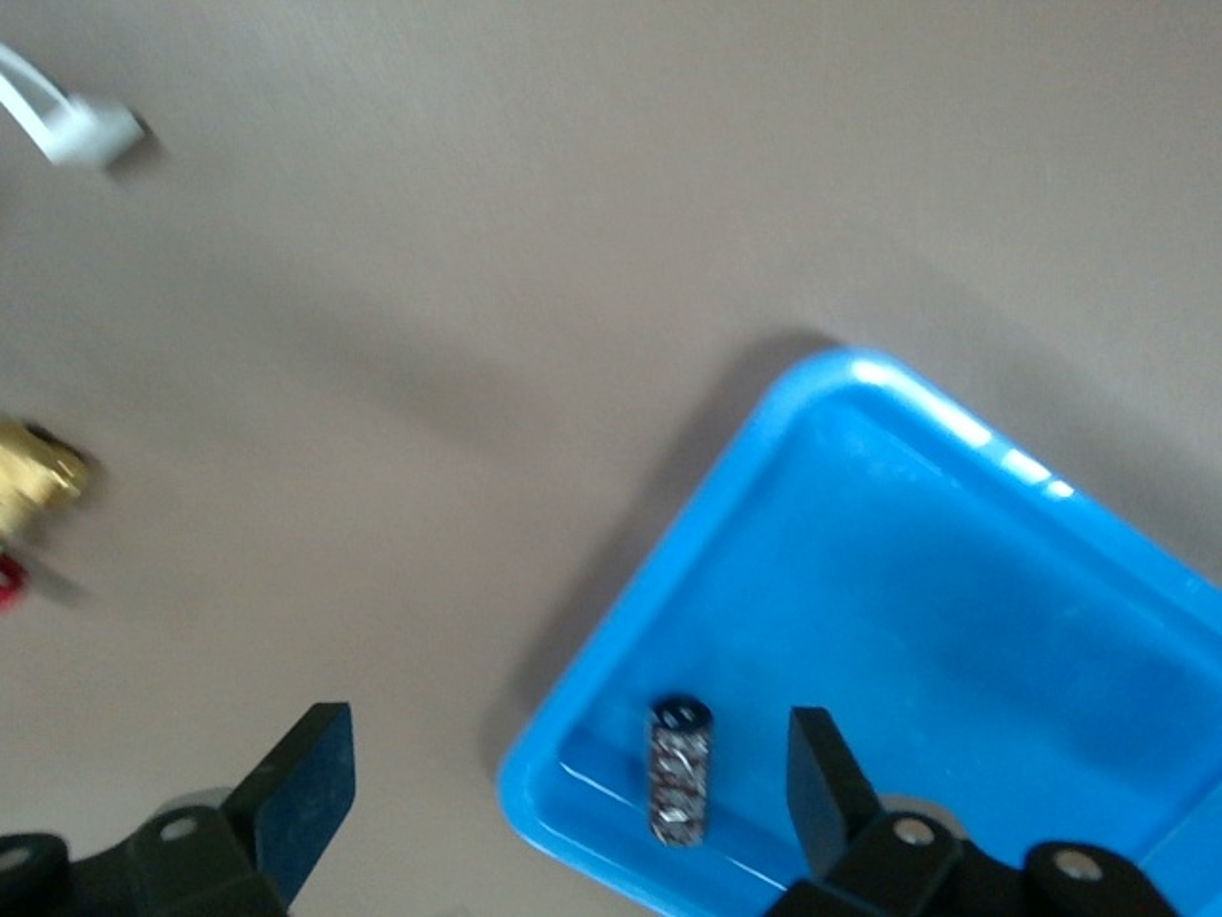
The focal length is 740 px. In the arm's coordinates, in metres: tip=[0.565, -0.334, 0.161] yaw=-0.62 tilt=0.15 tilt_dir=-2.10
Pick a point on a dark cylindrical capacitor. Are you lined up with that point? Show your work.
Dark cylindrical capacitor: pixel (680, 721)
Where the gripper would land: (587, 520)
Gap right in the image ≈ 0.038 m
Gap up in the image ≈ -0.088 m
Image right, in the arm's axes = (cos(yaw), sin(yaw)) = (cos(-0.62), sin(-0.62)) = (0.814, -0.581)
Image up, in the arm's axes = (-sin(yaw), cos(yaw)) = (0.581, 0.814)
Move = gap right * image right + gap up * image up = 0.038 * (0.814, -0.581) + (-0.088) * (0.581, 0.814) = (-0.020, -0.094) m
New position = tip + move = (0.565, -0.334) + (-0.020, -0.094) = (0.545, -0.428) m
Distance to move = sqrt((-0.020)^2 + (-0.094)^2) = 0.096 m
Lined up (within 0.02 m)? 0.096 >= 0.02, so no
